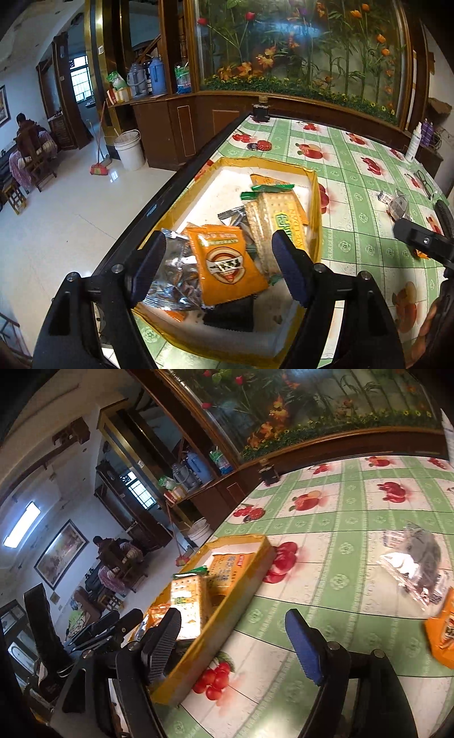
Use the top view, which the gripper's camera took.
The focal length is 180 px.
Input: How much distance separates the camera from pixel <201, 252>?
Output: Roughly 6.1 inches from the viewpoint.
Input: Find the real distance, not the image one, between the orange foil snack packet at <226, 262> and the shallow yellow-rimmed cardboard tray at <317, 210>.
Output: That's roughly 5.5 inches.
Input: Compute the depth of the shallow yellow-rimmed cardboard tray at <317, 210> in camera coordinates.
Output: Looks like 8.0 inches.
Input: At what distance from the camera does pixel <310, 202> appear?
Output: Approximately 9.6 inches.
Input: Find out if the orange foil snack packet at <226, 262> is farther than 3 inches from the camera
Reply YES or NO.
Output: YES.
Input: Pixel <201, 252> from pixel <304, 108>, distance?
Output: approx 49.3 inches
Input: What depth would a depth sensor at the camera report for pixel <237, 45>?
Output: Approximately 38.8 inches.
